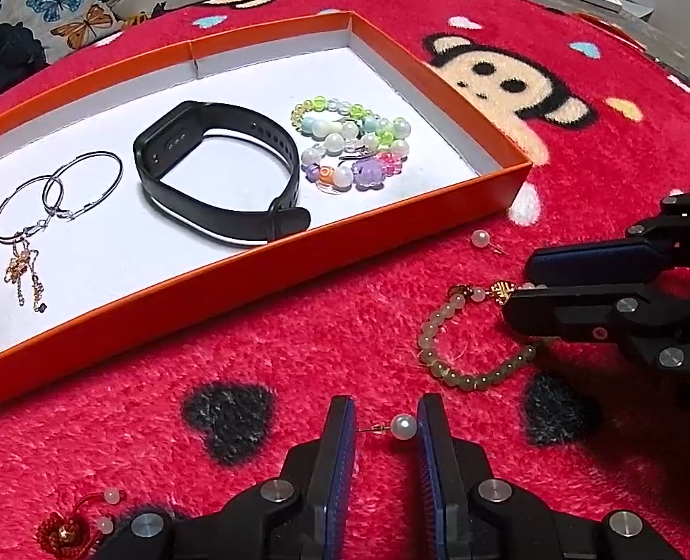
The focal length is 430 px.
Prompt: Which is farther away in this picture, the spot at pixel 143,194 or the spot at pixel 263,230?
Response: The spot at pixel 143,194.

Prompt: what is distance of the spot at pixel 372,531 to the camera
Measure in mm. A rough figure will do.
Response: Approx. 114 mm.

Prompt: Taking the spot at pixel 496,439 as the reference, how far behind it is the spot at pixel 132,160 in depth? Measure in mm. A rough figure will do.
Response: Approx. 78 mm.

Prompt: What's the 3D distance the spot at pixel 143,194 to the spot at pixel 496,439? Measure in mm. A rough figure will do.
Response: Approx. 190 mm.

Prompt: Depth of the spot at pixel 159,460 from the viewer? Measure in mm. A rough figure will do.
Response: Approx. 126 mm.

